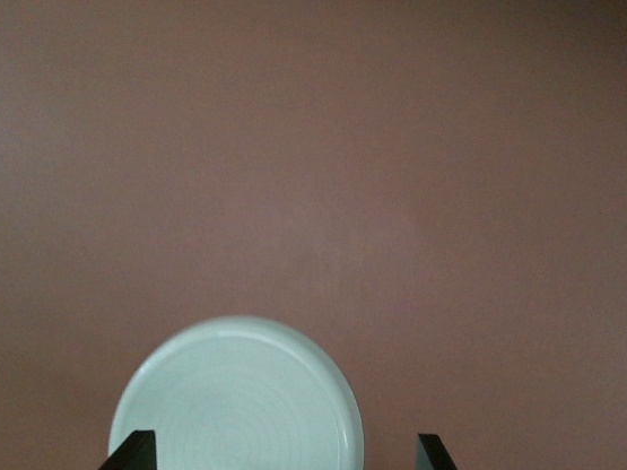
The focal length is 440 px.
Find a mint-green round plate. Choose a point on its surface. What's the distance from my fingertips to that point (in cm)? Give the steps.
Where the fingertips would meet: pixel (286, 441), depth ≈ 16.4 cm
Mint-green round plate: pixel (249, 407), depth ≈ 29.8 cm
Forward = object depth - fingertip depth = 29.8 - 16.4 = 13.4 cm
Right of the fingertips ≈ -3.4 cm
Down from the fingertips ≈ 2.7 cm
Straight-line distance = √(forward² + right² + down²) = √(13.4² + (-3.4)² + 2.7²) = 14.1 cm
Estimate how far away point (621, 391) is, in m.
0.30
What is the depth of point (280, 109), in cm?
36.0
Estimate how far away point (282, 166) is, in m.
0.35
